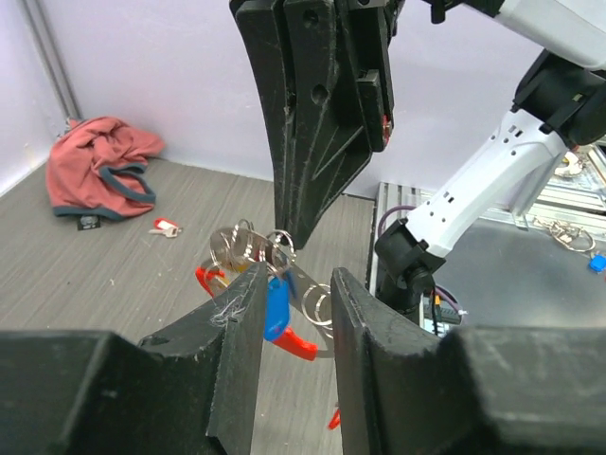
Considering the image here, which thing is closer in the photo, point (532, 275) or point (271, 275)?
point (271, 275)

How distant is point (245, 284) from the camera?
117mm

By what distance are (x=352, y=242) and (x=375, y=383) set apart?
2.089 ft

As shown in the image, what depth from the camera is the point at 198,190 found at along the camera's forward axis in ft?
2.48

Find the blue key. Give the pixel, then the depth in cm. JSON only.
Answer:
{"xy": [276, 305], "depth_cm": 19.9}

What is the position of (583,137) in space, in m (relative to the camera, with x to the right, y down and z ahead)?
(0.301, -0.098, 0.392)

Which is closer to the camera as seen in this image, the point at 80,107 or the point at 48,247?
the point at 48,247

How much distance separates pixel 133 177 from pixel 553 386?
0.81 metres

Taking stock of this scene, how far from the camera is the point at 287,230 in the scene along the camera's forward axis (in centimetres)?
19.6

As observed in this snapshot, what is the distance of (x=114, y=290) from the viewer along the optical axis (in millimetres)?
569

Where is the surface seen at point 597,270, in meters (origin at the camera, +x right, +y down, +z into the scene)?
(0.545, 0.076, 0.678)

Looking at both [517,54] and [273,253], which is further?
[517,54]

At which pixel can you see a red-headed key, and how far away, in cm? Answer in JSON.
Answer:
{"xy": [166, 227], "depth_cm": 67.2}

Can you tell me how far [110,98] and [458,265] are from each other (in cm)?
80.7

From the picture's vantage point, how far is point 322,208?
212mm

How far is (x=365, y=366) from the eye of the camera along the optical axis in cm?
6.5

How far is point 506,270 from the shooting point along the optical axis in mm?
666

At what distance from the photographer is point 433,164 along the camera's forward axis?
2.527 ft

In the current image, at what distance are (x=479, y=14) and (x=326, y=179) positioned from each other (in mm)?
543
